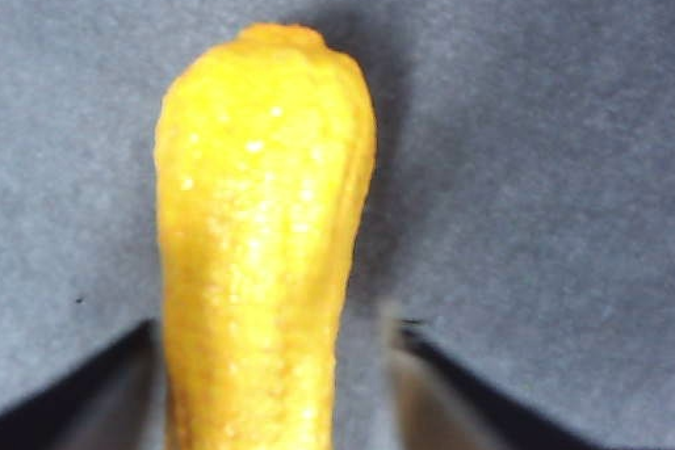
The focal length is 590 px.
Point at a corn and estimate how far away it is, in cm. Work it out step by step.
Location: (259, 261)
Endpoints: (163, 282), (348, 276)
Size in the image = √((348 - 163)² + (282 - 276)²) = 185 px
Physical size ≈ 3.4 cm
Distance = focal length × physical size / size in the image = 590 × 3.4 / 185 = 10.8 cm
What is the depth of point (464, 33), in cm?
12.9
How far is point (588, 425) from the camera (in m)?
0.138
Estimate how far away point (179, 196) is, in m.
0.101
